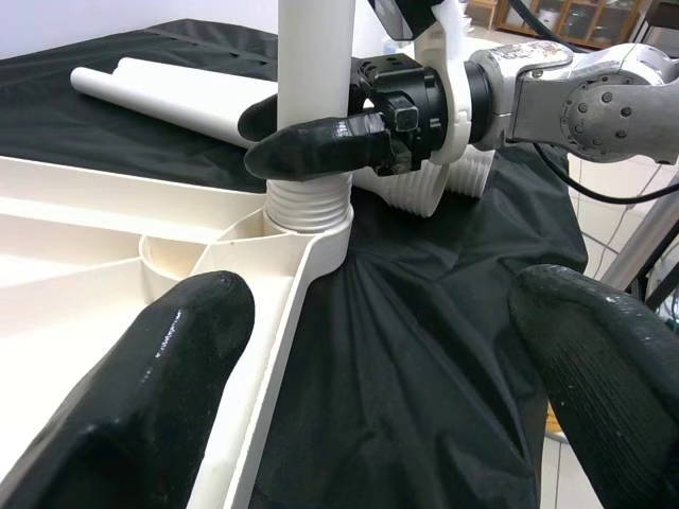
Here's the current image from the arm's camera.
Q: Does pixel 228,251 fall at a range of less than 93 millimeters from the camera?
A: no
Q: In this picture, how far from the camera is pixel 71,85? A rough figure will do.
A: 487 millimeters
Q: In this photo, does pixel 186,231 lie less than 600 millimeters from the point the shot was taken from?
A: yes
Q: So how far away from us is pixel 616,416 in this picture? A rough figure will do.
A: 67 millimeters
Q: In this photo, does pixel 316,294 lie less than 200 millimeters from the point the shot was taken from?
A: no
Q: I want to know how far pixel 204,346 is from the camera. A rough figure will do.
A: 75 millimeters
